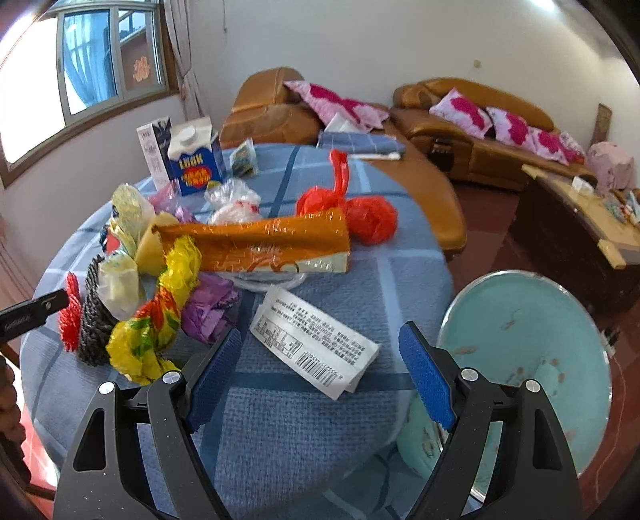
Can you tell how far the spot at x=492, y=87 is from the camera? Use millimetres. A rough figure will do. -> 1630
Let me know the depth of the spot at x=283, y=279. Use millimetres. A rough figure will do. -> 186
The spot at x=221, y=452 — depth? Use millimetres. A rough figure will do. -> 95
